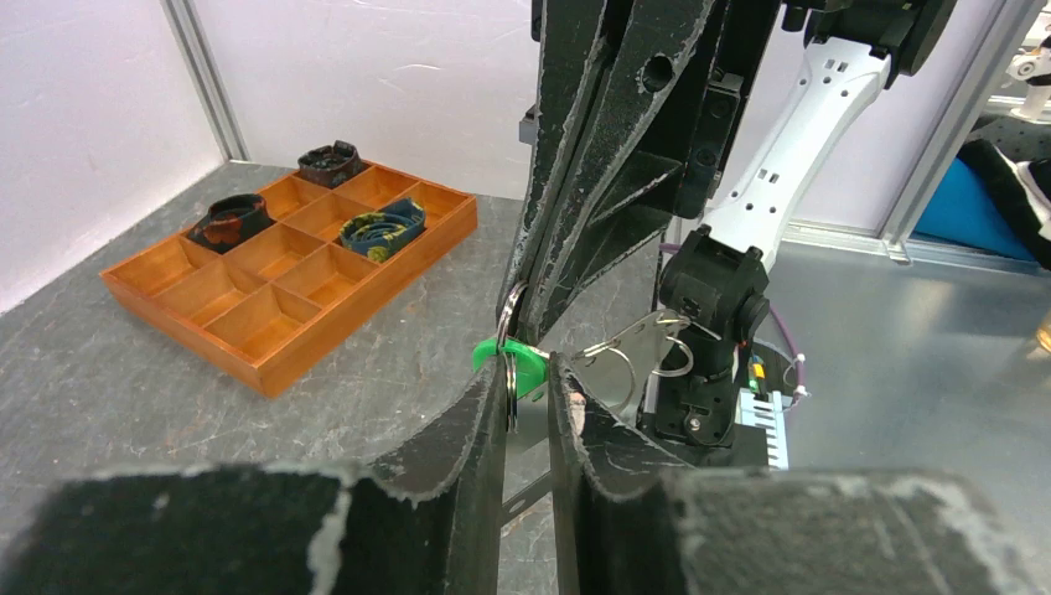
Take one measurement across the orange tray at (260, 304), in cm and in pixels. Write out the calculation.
Real size ~ 36.1 cm
Edges: (176, 340), (458, 192)
Size in pixels = sqrt((458 - 176)**2 + (340 - 192)**2) = 318 px
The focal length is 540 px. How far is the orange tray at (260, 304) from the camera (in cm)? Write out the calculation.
Distance from the camera = focal length * real size / size in pixels = 540 * 36.1 / 318 = 61.3 cm
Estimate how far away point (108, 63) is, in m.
0.687
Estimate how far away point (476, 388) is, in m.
0.116
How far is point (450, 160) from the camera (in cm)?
81.6
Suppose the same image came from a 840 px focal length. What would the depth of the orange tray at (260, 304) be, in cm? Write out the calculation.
Distance from the camera = focal length * real size / size in pixels = 840 * 36.1 / 318 = 95.4 cm
